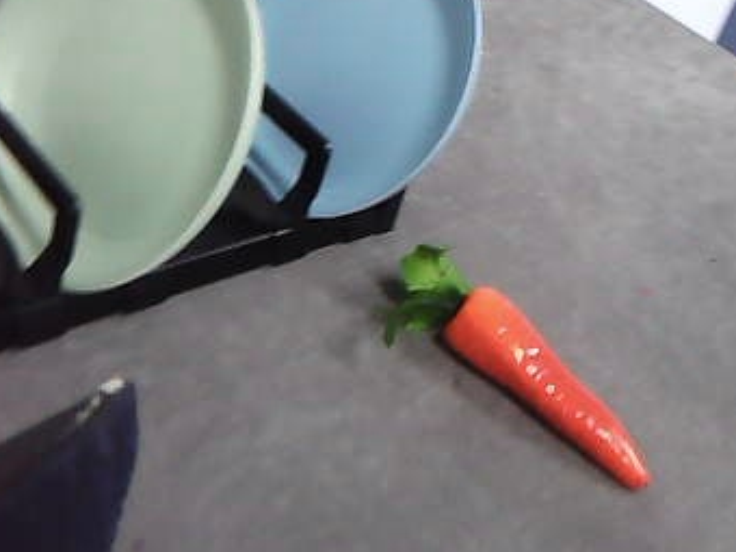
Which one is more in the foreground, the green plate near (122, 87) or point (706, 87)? green plate near (122, 87)
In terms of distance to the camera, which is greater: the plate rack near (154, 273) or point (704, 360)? point (704, 360)
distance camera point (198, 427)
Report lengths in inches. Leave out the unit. 19.3
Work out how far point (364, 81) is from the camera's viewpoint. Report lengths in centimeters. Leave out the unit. 61.2
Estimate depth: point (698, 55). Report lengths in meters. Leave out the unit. 1.028
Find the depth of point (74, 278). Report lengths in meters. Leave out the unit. 0.507
